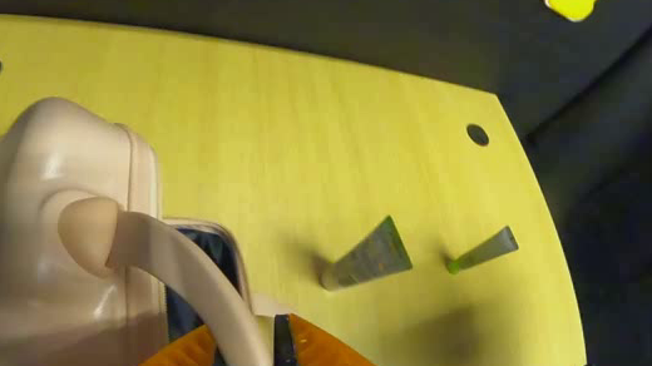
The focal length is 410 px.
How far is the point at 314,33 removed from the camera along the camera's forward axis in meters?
0.583

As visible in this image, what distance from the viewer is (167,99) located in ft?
1.607

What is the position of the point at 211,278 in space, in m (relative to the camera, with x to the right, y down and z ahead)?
(-0.035, 0.035, 0.120)

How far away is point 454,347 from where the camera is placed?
1.597 feet

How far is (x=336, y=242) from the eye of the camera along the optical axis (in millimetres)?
497

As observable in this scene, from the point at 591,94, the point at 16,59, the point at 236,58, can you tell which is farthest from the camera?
the point at 591,94

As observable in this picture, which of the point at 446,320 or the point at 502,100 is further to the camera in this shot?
the point at 502,100

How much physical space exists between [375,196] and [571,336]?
1.657ft

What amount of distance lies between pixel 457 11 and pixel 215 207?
18.43 inches

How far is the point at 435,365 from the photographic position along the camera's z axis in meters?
0.462

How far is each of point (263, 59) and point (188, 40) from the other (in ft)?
0.400

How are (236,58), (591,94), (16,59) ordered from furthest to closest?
(591,94)
(236,58)
(16,59)

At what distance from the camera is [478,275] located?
567 millimetres

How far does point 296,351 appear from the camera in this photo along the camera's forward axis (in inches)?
4.78

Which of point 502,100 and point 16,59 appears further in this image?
point 502,100

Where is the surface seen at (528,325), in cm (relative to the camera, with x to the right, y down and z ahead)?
(33.1, 26.4, 55.5)

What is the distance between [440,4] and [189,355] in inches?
23.01

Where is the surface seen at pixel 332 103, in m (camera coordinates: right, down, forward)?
(0.012, -0.137, 0.611)

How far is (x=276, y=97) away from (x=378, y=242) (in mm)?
306

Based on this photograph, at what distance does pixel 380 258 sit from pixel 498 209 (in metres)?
0.382

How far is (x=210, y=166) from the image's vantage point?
472 mm

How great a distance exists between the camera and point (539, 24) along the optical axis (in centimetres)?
56.2

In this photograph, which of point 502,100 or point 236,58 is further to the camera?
point 502,100
